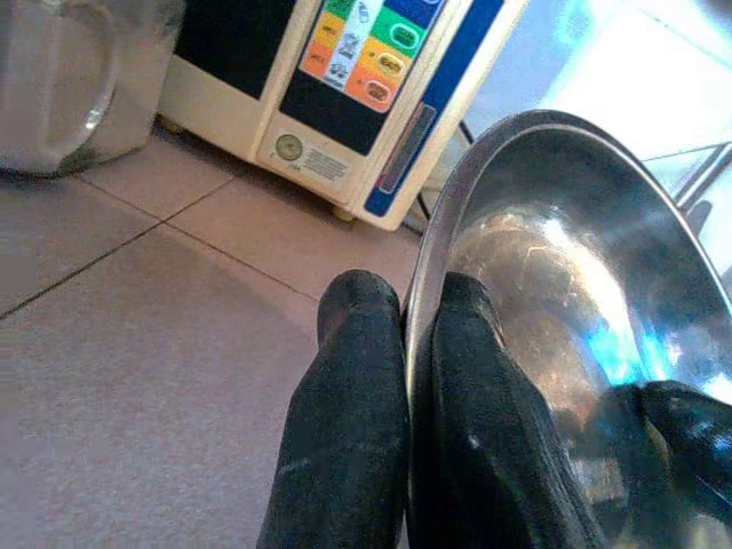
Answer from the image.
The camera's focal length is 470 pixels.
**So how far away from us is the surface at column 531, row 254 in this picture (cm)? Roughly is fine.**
roughly 17 cm

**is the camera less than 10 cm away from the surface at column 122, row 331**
nope

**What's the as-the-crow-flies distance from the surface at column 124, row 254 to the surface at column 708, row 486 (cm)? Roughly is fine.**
roughly 26 cm

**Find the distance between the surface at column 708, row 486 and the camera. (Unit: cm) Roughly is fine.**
roughly 16 cm

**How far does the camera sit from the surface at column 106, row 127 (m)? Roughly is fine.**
roughly 0.24 m

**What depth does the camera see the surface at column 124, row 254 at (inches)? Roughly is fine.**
roughly 9 in

